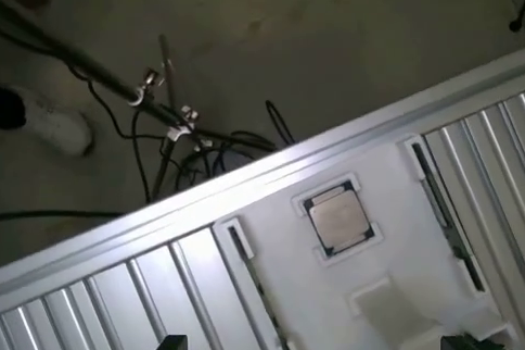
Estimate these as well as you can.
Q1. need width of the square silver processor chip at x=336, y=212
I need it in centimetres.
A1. The physical width of the square silver processor chip at x=336, y=212 comes out to 4.4 cm.

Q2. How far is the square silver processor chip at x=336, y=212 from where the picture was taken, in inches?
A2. The square silver processor chip at x=336, y=212 sits 14.1 in from the camera.

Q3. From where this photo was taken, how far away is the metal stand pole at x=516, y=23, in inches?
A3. From where the picture was taken, the metal stand pole at x=516, y=23 is about 49.4 in away.

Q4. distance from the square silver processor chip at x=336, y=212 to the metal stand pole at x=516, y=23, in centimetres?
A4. The distance separating the square silver processor chip at x=336, y=212 and the metal stand pole at x=516, y=23 is roughly 120.9 cm.

